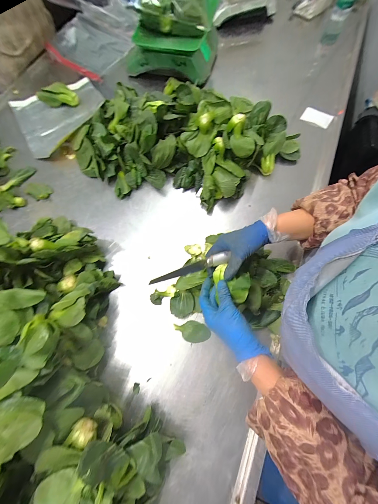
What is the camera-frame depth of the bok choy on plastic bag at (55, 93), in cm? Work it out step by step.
Edge pixels: (36, 96), (77, 94)
Actual span parallel to the image plane ≈ 13.1 cm
Apparent span = sqrt((77 - 36)^2 + (96 - 94)^2) = 41 px
Focal length ≈ 200 px
Distance from the camera = focal length * actual span / apparent span = 200 * 13.1 / 41 = 63.9 cm
